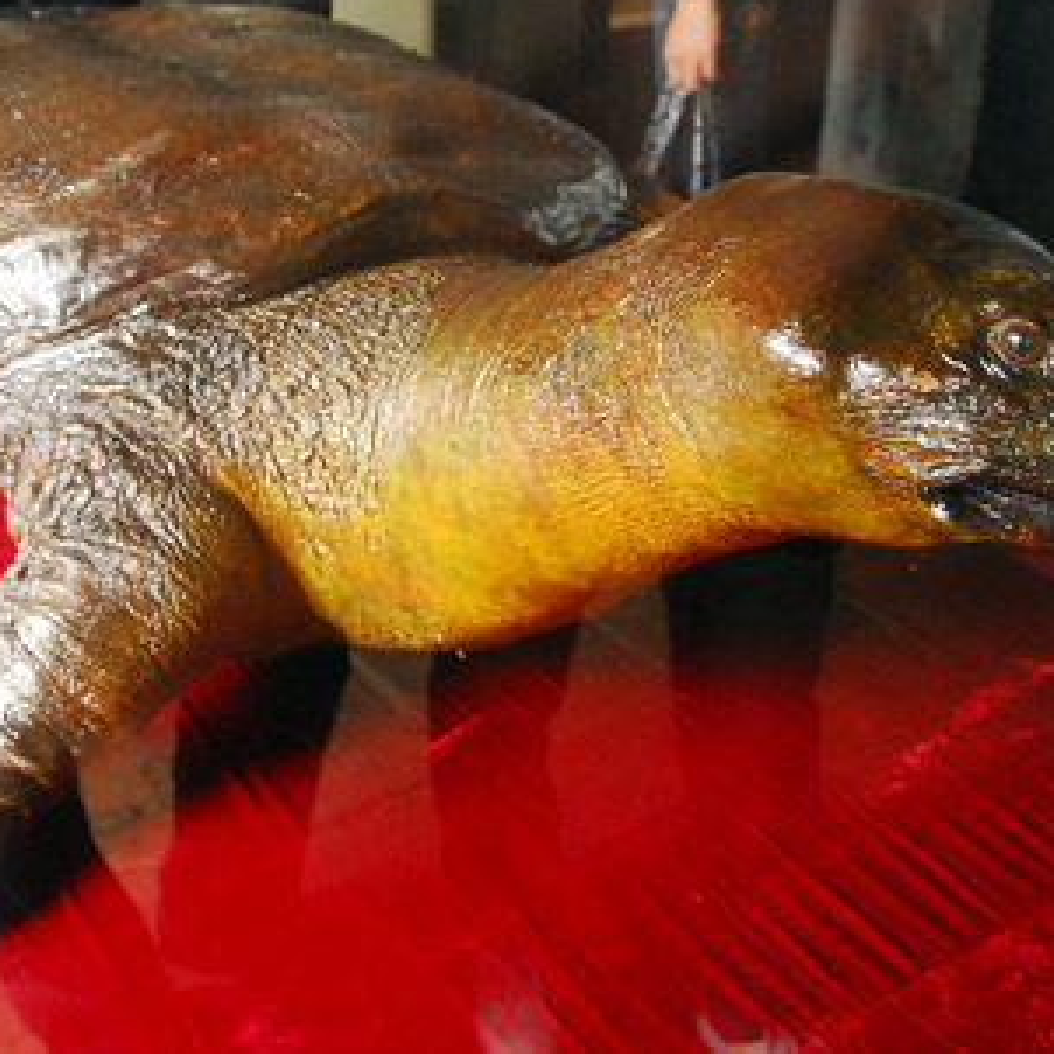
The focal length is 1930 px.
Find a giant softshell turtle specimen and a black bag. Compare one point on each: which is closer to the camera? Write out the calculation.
Giant softshell turtle specimen: pixel (313, 386), depth: about 213.6 cm
Black bag: pixel (677, 152), depth: about 283.4 cm
Compare the depths: 213.6 < 283.4
Answer: giant softshell turtle specimen
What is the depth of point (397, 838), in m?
2.031
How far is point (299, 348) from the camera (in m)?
2.183
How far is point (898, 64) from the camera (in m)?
2.570
